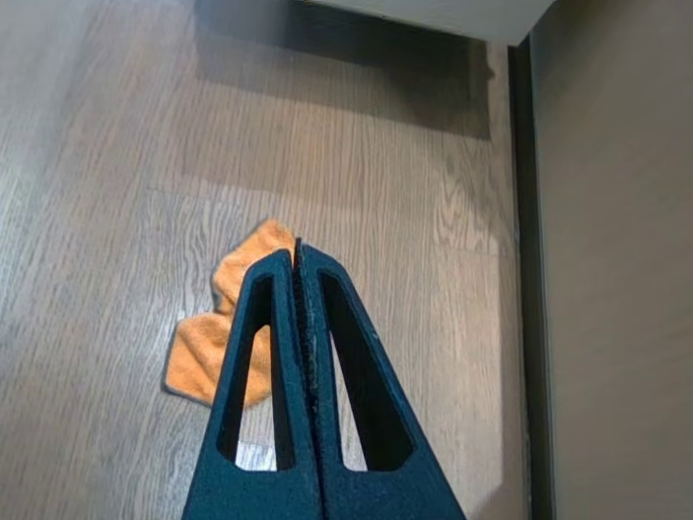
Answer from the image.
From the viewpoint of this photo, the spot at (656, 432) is 0.618m away.
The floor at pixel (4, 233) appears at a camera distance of 0.704m.
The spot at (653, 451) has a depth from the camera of 0.615m.
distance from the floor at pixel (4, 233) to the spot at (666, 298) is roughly 0.717m
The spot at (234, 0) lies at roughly 0.967m from the camera.
